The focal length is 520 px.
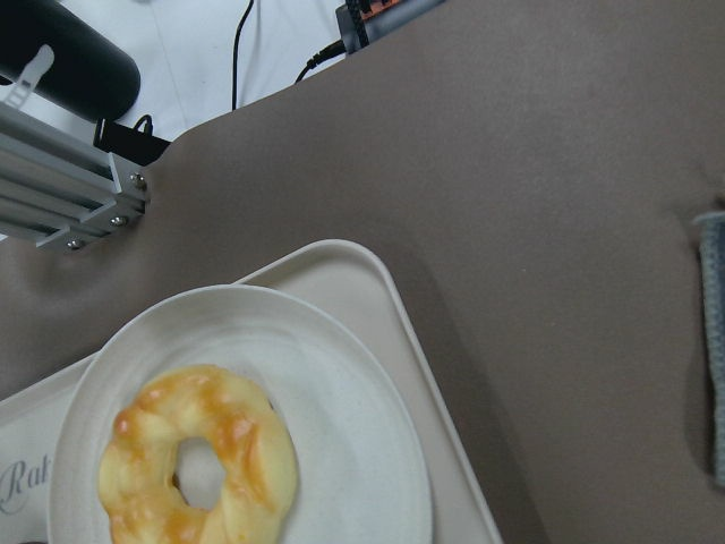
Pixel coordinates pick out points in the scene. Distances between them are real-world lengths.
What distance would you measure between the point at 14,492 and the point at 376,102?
1.019ft

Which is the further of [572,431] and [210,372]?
[210,372]

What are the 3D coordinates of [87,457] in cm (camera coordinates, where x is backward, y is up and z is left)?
(-27.9, -10.0, 14.7)

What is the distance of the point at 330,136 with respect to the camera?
0.929 feet

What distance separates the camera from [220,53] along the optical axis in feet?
1.431

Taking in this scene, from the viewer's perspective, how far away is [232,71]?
426 millimetres

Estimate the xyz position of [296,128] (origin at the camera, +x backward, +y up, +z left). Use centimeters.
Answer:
(-29.0, 7.9, 3.8)

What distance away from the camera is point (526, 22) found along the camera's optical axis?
25.9 cm

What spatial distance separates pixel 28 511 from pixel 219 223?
0.666 ft

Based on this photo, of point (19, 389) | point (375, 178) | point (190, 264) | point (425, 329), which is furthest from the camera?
point (19, 389)

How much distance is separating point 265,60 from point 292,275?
226mm

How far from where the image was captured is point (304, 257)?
10.66 inches

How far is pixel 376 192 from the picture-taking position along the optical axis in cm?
27.0

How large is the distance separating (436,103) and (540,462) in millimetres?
177

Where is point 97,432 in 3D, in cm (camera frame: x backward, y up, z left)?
(-28.1, -8.7, 14.3)

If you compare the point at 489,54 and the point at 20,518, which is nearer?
the point at 489,54

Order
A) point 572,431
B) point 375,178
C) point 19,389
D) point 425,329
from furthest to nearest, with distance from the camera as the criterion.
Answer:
1. point 19,389
2. point 375,178
3. point 425,329
4. point 572,431

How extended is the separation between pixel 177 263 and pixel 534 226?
0.195 meters

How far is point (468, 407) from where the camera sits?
23.9 cm

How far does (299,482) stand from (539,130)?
0.659ft

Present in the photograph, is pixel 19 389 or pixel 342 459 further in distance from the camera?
pixel 19 389

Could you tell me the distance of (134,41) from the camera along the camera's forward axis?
18.61 inches

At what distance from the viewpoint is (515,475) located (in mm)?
228
